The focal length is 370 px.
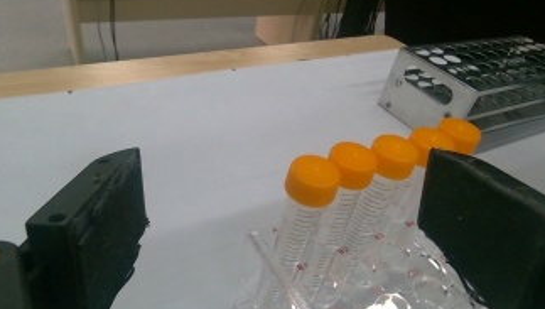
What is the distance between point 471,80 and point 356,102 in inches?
4.94

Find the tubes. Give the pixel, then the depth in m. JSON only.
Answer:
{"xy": [360, 164], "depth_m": 0.157}

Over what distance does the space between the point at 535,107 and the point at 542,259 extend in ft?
1.601

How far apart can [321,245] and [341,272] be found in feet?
0.051

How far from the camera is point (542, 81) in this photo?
429mm

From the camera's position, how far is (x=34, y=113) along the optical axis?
1.108 feet

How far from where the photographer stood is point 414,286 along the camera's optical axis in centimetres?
17.8

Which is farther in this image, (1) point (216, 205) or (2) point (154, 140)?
(2) point (154, 140)

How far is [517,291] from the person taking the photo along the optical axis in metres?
0.074

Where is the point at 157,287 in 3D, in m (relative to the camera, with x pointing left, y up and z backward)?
(0.072, -0.084, -0.222)

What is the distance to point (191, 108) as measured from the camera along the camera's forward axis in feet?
1.281

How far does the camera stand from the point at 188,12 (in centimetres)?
158.0

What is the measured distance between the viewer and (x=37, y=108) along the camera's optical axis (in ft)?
1.133

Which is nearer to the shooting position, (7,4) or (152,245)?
(152,245)

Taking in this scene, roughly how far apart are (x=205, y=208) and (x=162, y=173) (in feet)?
0.174

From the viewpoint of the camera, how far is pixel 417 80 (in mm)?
422

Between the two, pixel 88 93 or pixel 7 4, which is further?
pixel 7 4

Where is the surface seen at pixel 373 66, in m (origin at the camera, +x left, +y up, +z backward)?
(-0.150, 0.131, -0.564)
